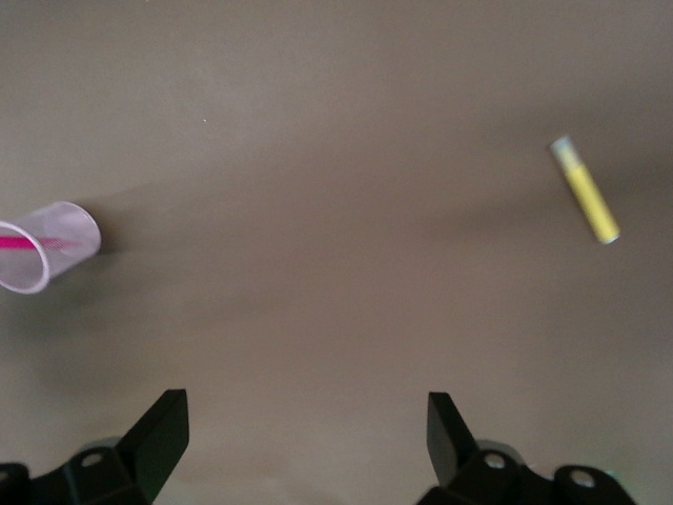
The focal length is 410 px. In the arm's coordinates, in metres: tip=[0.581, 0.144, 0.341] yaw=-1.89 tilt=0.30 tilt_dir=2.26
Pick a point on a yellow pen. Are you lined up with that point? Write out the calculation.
Yellow pen: at (585, 190)
Where the gripper would land: (374, 198)
Gap right in the picture ~ 0.229 m
Gap up in the picture ~ 0.018 m
Picture right, in the arm's axes = (cos(yaw), sin(yaw)) = (cos(-1.89), sin(-1.89)) = (-0.314, -0.949)
Picture up, in the arm's axes = (-sin(yaw), cos(yaw)) = (0.949, -0.314)
Move = gap right * picture right + gap up * picture up = 0.229 * (-0.314, -0.949) + 0.018 * (0.949, -0.314) = (-0.055, -0.223) m
Target = tip + move = (0.581, 0.144) + (-0.055, -0.223) = (0.526, -0.079) m
Distance to move = sqrt((-0.055)**2 + (-0.223)**2) = 0.230 m
Lined up (within 0.02 m)? 0.230 >= 0.02, so no
